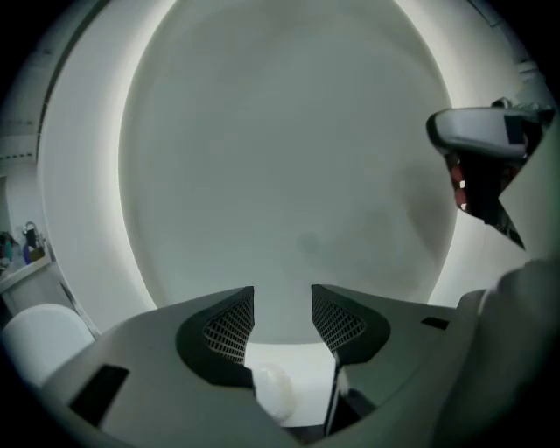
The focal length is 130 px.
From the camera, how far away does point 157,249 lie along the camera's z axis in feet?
0.755
